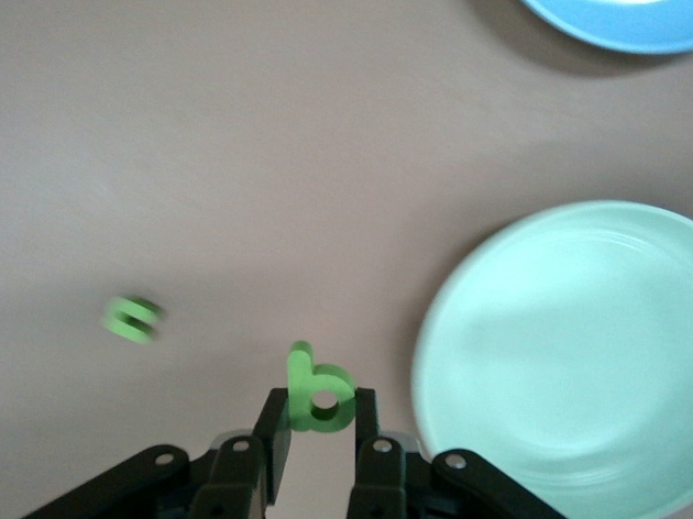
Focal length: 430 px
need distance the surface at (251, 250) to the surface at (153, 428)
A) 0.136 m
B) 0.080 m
A)
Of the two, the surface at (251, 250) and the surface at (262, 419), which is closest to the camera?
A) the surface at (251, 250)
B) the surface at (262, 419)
B)
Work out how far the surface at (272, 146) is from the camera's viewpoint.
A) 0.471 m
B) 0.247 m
B)
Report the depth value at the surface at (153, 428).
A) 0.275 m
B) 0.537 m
A)
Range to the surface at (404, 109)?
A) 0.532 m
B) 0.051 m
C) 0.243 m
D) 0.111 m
C)
